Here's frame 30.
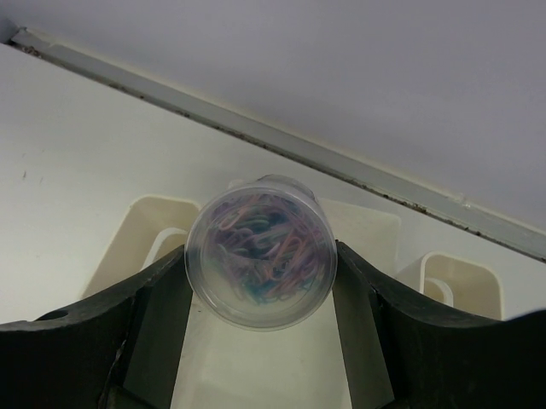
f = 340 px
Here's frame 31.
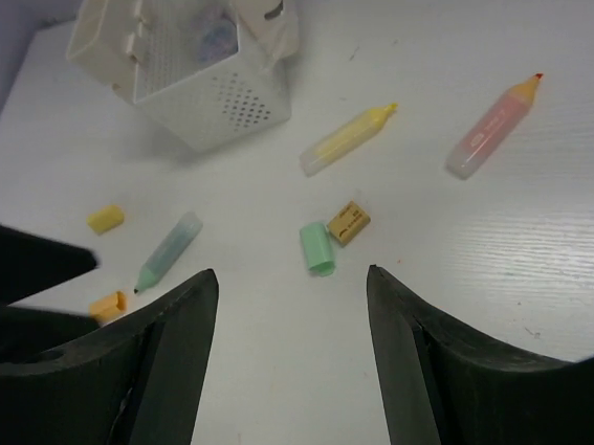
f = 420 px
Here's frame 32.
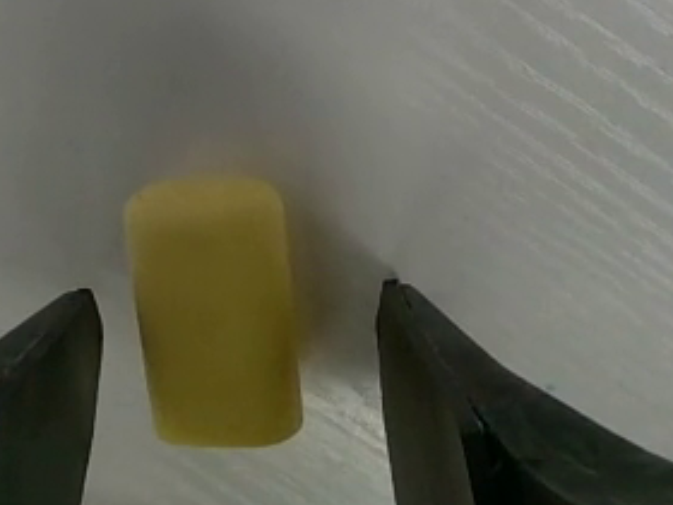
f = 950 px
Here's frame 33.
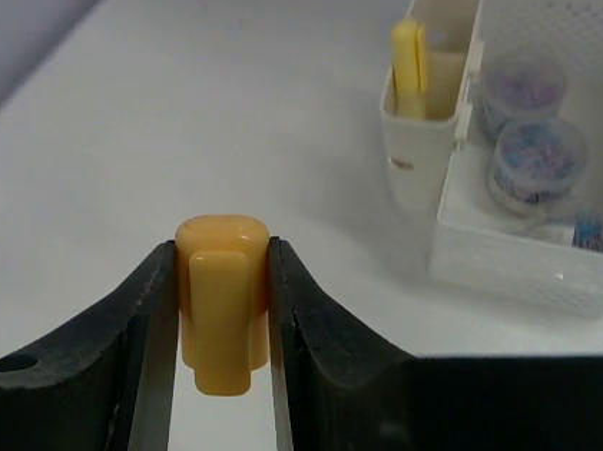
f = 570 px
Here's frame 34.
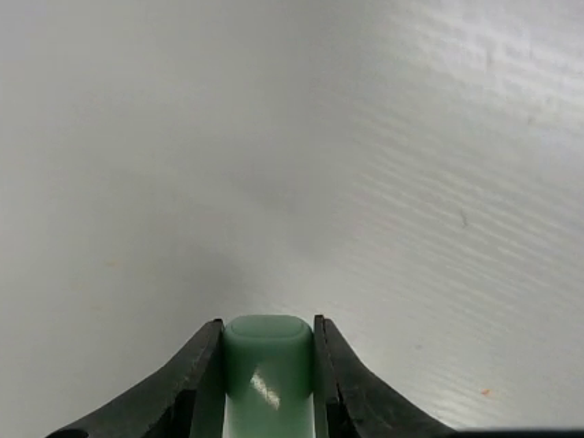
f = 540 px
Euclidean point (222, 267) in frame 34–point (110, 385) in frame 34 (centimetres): 8
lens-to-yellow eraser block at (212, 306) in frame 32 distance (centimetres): 14
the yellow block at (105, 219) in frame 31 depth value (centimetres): 48
